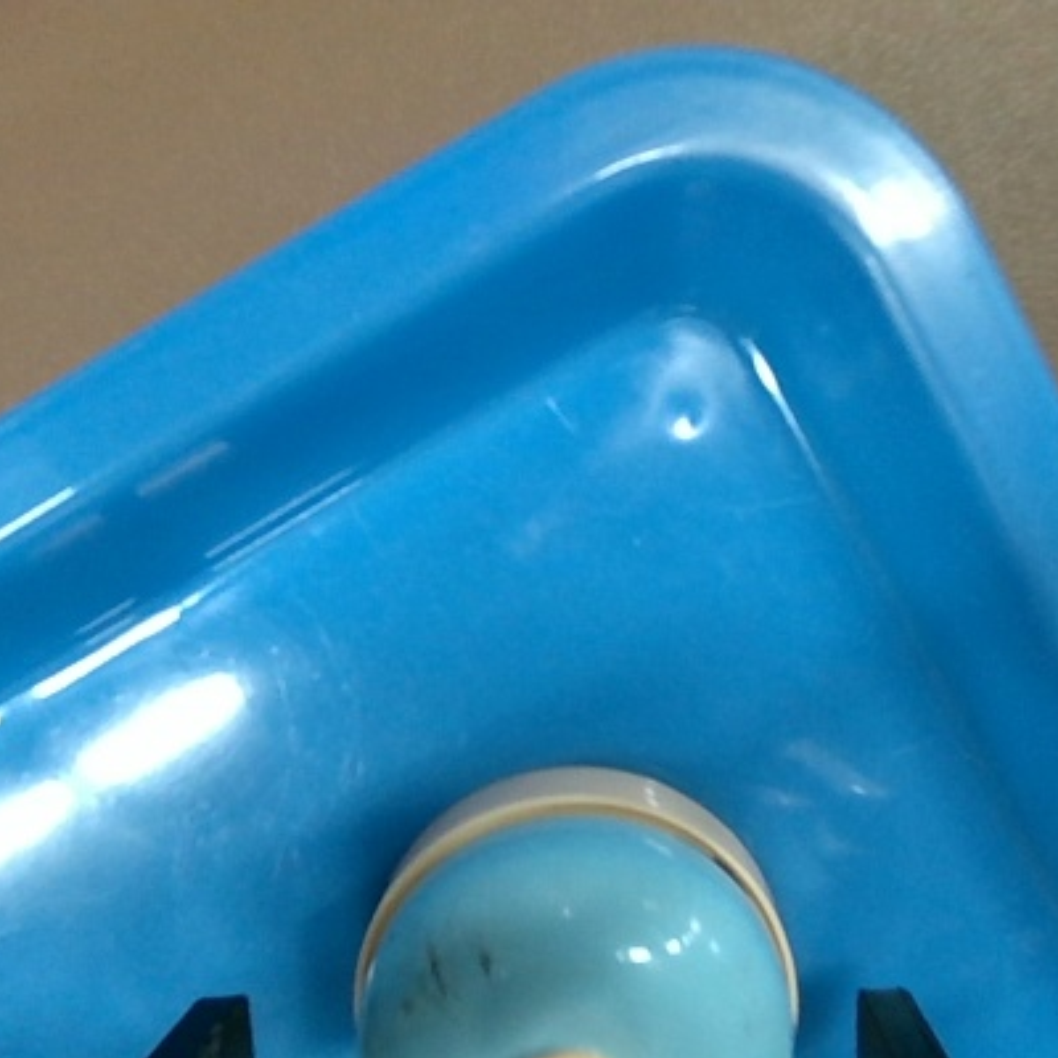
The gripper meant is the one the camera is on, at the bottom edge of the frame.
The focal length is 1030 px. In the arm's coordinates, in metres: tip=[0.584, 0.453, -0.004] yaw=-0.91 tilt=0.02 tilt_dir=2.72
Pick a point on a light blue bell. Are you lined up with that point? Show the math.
Light blue bell: at (577, 1006)
Going straight down, the gripper lands at: (555, 1011)
Gap right in the image ≈ 0.005 m
Gap up in the image ≈ 0.020 m
Image right, in the arm's axes = (cos(yaw), sin(yaw)) = (cos(-0.91), sin(-0.91)) = (0.614, -0.790)
Image up, in the arm's axes = (-sin(yaw), cos(yaw)) = (0.790, 0.614)
Move = gap right × image right + gap up × image up = 0.005 × (0.614, -0.790) + 0.020 × (0.790, 0.614) = (0.019, 0.008) m
Target = tip + move = (0.584, 0.453) + (0.019, 0.008) = (0.603, 0.461) m
Length of the move = √(0.019² + 0.008²) = 0.021 m
Lined up (within 0.02 m)? 0.021 ≥ 0.02, so no
